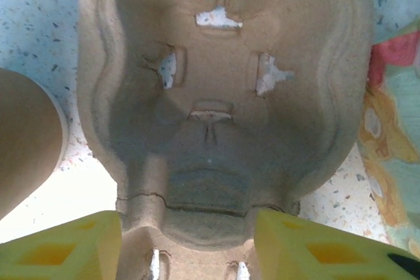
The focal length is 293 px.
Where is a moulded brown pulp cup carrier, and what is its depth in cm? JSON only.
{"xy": [219, 83], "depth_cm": 14.8}
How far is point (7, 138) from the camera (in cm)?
9.1
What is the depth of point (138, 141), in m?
0.12
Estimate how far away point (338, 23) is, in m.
0.10
